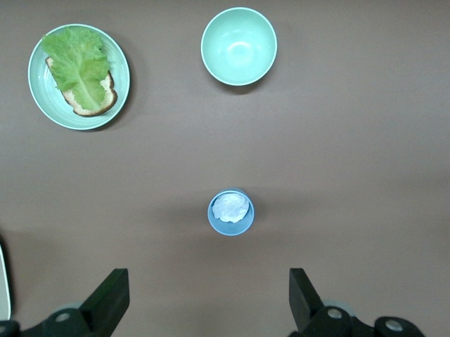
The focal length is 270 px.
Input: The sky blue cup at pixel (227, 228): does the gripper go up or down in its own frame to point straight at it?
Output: Down.
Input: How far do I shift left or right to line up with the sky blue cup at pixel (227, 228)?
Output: Right by 1.0 cm.
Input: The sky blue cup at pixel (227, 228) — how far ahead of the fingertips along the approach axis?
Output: 35.2 cm.
